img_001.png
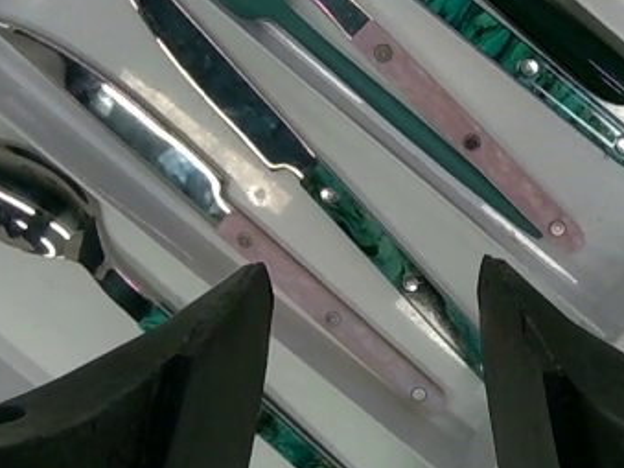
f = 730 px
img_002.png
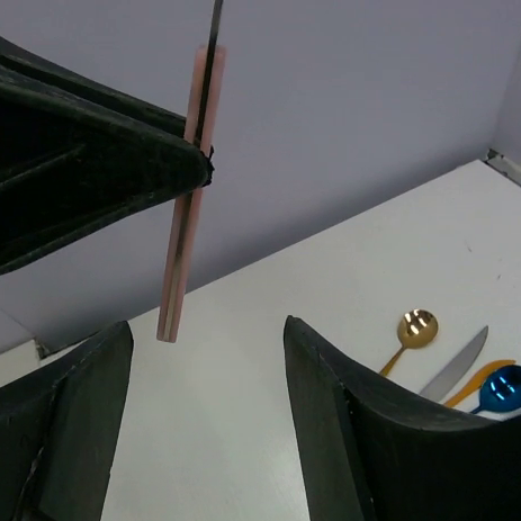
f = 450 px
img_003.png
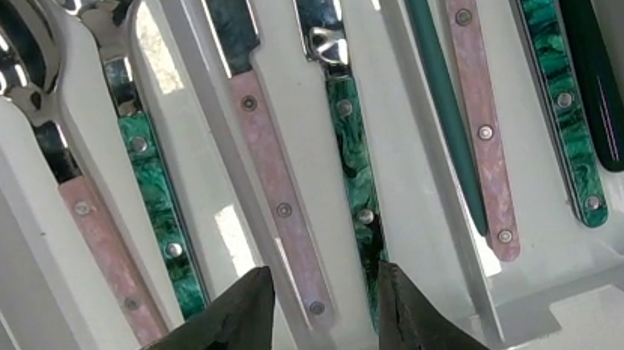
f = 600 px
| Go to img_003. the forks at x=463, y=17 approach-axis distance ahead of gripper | 121 millimeters |
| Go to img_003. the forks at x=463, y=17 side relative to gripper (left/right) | right |
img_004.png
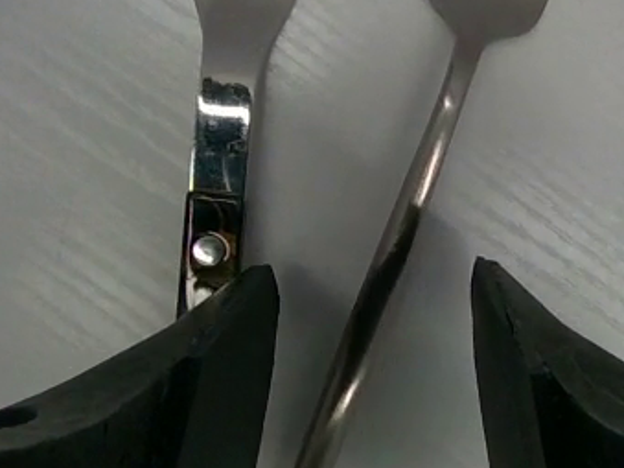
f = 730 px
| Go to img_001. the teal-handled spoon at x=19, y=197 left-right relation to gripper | left |
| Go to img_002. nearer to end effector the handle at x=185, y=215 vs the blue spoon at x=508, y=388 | the handle |
